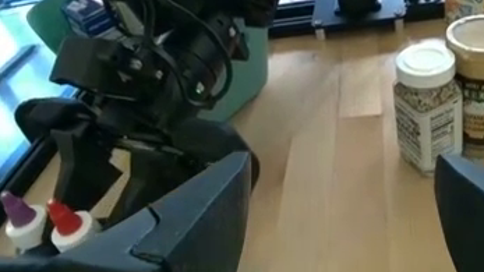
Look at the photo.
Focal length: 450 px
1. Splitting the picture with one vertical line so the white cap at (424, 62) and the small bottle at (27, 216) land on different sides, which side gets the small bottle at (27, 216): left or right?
Left.
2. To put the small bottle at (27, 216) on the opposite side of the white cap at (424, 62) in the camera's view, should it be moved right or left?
Right.
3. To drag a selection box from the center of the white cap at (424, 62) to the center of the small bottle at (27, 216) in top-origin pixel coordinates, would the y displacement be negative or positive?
Positive.
